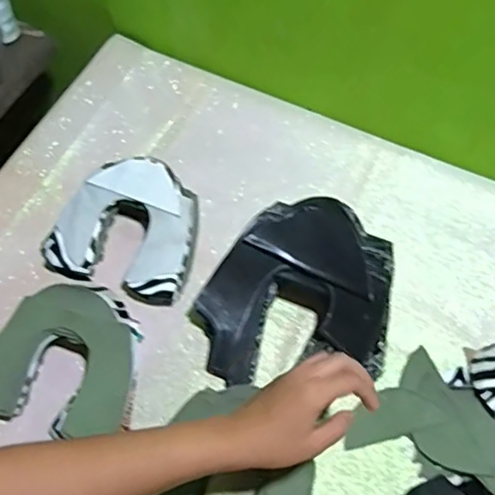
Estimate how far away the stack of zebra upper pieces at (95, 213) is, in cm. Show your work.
Endpoints: (54, 223), (189, 269)
Real size ≈ 16.8 cm
Size in the image = sqrt((189 - 54)^2 + (269 - 223)^2) = 143 px
Focal length ≈ 590 px
Distance from the camera = focal length * real size / size in the image = 590 * 16.8 / 143 = 69.3 cm
